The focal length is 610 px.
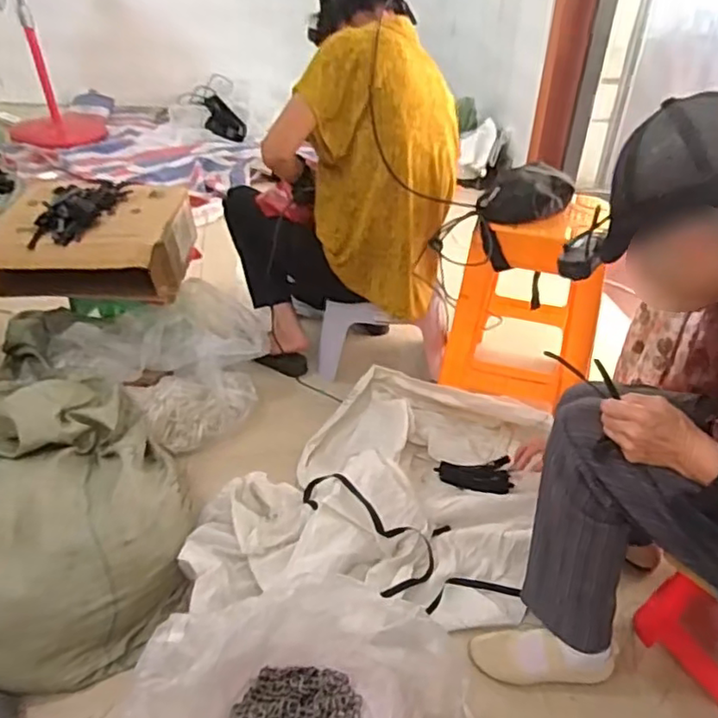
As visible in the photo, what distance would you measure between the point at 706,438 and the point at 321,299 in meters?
1.20

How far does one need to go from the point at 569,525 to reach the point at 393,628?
0.29 metres

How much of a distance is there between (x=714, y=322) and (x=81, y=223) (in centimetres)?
138.6

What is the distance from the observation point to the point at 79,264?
1.49 m

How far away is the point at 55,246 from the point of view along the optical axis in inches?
60.38

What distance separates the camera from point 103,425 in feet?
3.99

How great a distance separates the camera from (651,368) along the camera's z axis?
1228mm

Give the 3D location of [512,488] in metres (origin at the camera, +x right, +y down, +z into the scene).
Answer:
(0.344, 0.292, 1.297)

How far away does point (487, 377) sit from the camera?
1.51 metres

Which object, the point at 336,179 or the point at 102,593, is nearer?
the point at 102,593

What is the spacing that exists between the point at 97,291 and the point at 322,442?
2.109 feet

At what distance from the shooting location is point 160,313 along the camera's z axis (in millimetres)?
1684

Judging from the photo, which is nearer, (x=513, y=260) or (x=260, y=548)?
(x=260, y=548)

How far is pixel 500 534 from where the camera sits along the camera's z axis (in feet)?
3.71

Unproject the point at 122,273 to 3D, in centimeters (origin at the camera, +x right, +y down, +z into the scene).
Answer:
(-52.4, -17.2, 153.5)

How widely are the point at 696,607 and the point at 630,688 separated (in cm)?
18.5

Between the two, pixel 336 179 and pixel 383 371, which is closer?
pixel 336 179

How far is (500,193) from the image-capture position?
1.36 meters

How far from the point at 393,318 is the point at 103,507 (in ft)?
2.60

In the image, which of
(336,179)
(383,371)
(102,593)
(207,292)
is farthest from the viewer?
(207,292)

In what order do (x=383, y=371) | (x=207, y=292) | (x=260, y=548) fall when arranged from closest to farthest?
(x=260, y=548)
(x=383, y=371)
(x=207, y=292)

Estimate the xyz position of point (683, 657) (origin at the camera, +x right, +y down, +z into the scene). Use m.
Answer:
(0.574, 0.524, 0.941)

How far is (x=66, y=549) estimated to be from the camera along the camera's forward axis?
3.300 feet
